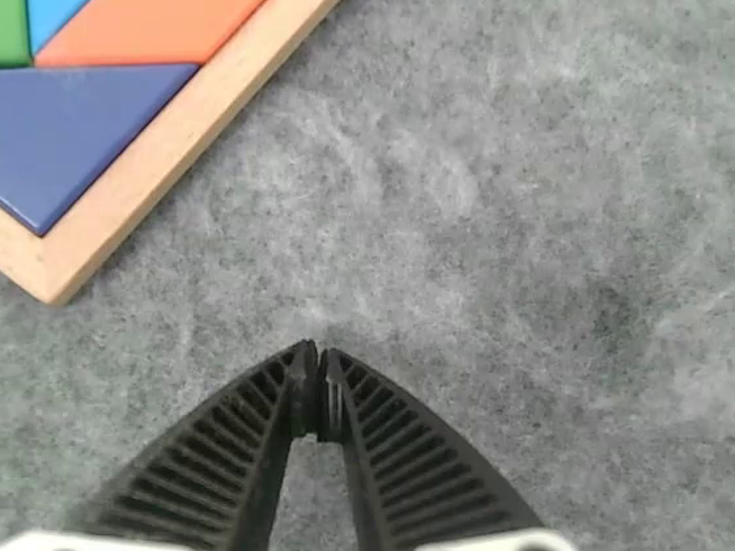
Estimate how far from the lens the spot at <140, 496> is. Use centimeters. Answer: I'd estimate 8.4cm.
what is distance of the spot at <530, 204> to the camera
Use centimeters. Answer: It's roughly 15.0cm from the lens.
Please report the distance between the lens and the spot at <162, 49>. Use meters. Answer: About 0.125m from the camera.
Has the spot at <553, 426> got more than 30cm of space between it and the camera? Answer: No
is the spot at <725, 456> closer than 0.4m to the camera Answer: Yes
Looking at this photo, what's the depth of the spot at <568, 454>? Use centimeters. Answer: 14.6cm, roughly.
